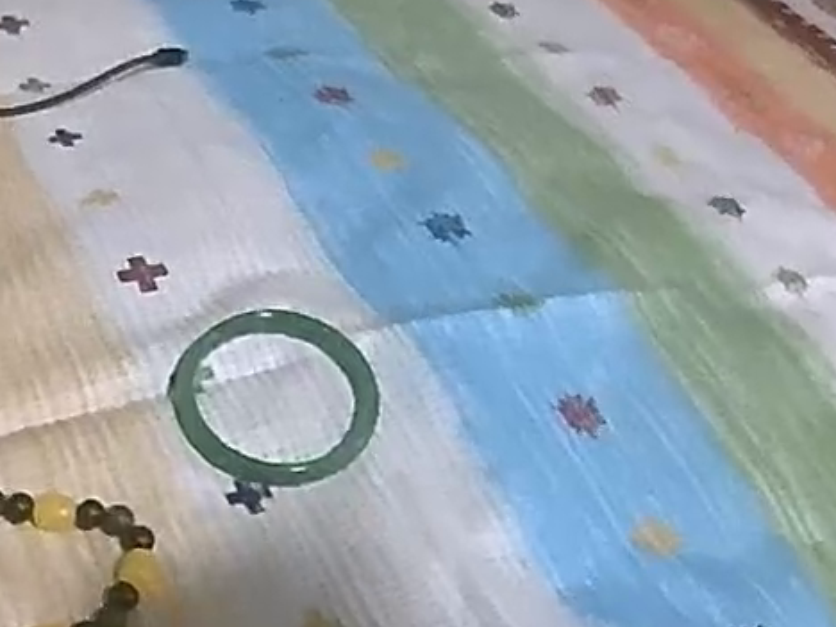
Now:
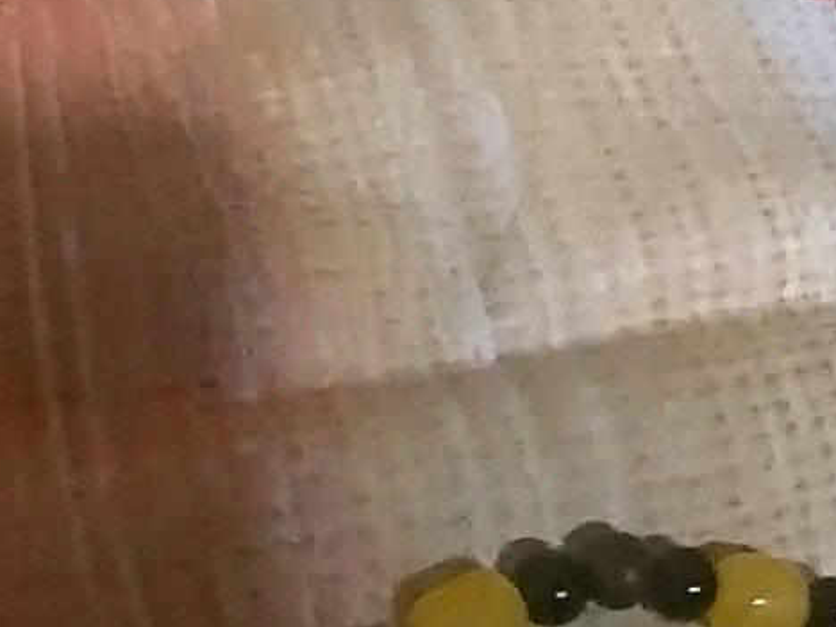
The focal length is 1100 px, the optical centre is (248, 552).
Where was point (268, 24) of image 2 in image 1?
out of view
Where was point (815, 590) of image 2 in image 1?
[79, 506]
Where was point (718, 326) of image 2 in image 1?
[53, 424]
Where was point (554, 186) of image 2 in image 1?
out of view
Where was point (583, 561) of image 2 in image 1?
out of view
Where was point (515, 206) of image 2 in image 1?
out of view
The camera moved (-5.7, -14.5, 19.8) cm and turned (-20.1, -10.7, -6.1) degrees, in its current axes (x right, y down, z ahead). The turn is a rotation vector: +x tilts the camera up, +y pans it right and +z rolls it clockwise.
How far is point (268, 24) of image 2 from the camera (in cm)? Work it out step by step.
Same point in image 1: out of view, so can't triangulate
Estimated depth ≈ 16.1 cm
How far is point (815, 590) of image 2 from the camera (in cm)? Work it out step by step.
Same point in image 1: (79, 506)
Lens distortion: too large to triangulate
Estimated depth ≈ 13.6 cm
